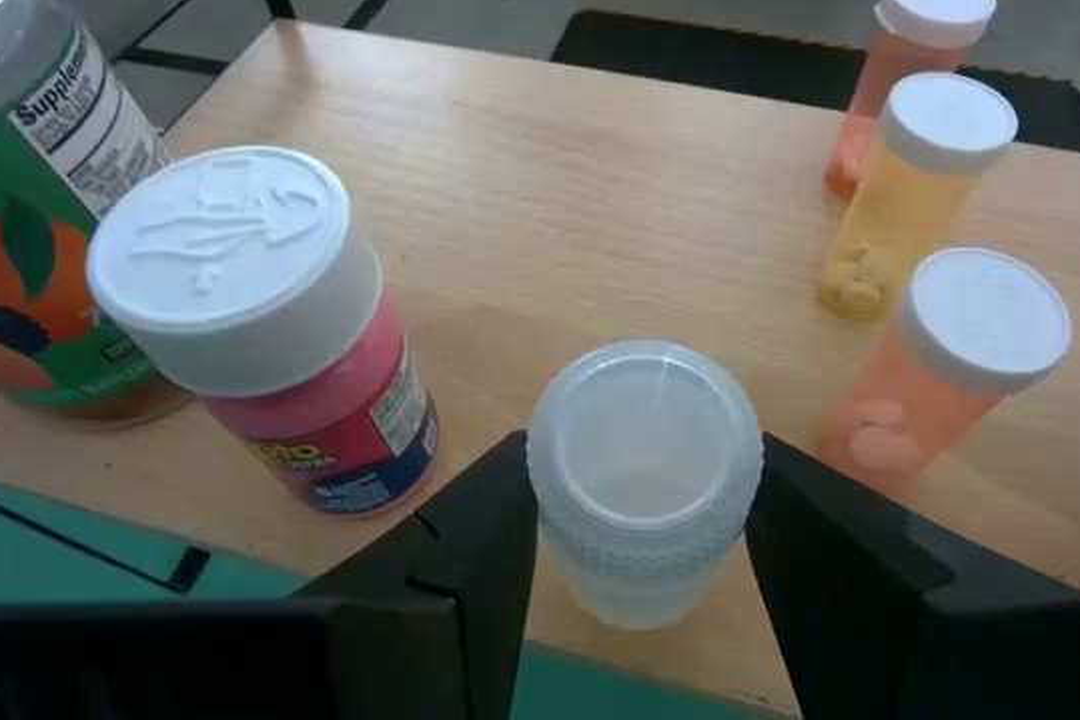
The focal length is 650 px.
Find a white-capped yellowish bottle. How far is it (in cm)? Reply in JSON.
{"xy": [946, 125], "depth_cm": 13.2}
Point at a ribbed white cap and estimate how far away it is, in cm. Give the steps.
Pixel: (233, 265)
Endpoints: (123, 326), (348, 220)
Apparent size = √((348 − 123)² + (326 − 220)²) = 249 px
True size ≈ 3.4 cm
Distance = focal length × true size ÷ apparent size = 650 × 3.4 ÷ 249 = 8.9 cm
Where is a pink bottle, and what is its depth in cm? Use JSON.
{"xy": [932, 39], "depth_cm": 15.7}
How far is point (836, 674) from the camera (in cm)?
7.5
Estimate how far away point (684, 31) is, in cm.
190.6
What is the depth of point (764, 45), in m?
1.871
